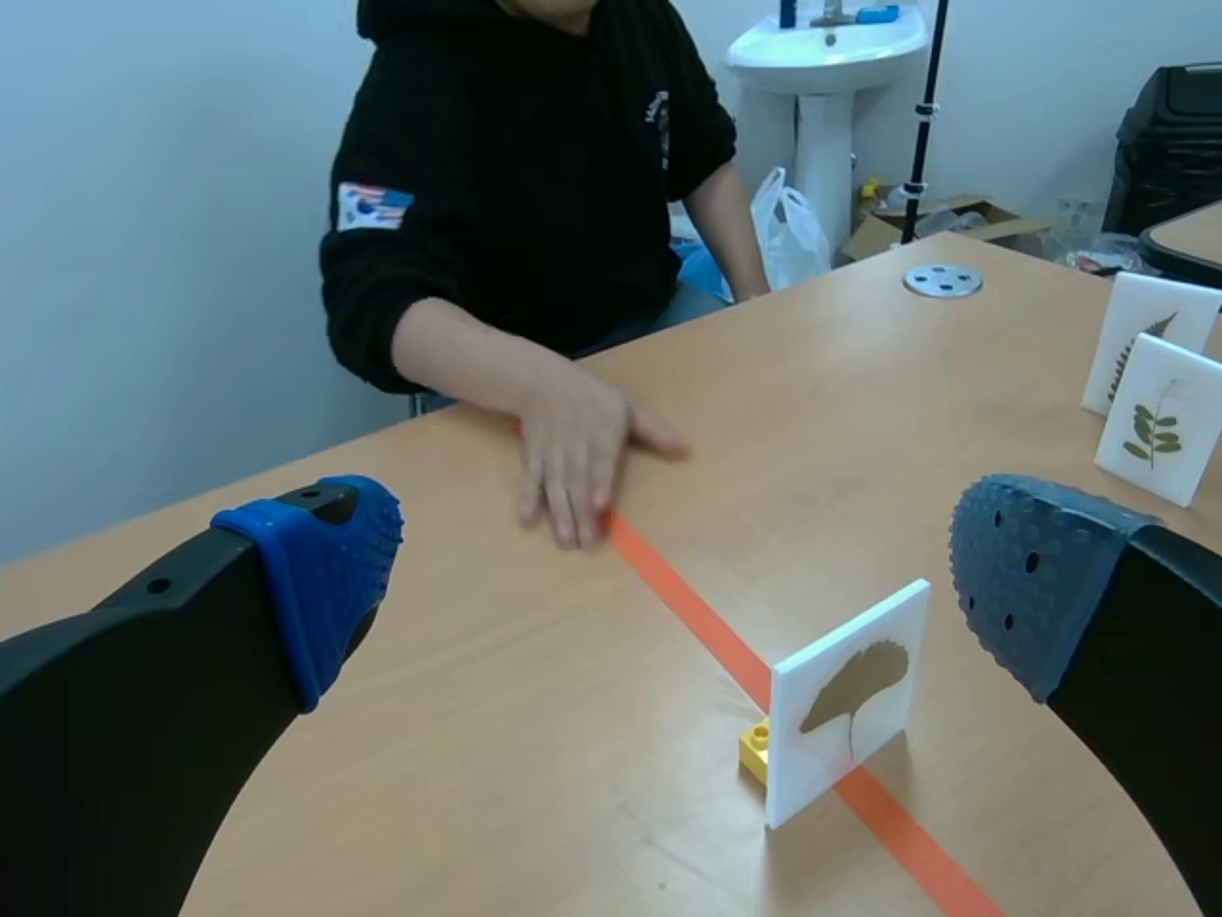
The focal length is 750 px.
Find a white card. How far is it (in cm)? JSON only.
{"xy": [1165, 425], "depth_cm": 46.1}
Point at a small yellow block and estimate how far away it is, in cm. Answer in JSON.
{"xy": [753, 744], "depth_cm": 35.0}
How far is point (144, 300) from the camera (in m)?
0.836
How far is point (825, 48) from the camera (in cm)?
211.1
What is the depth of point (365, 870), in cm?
33.6
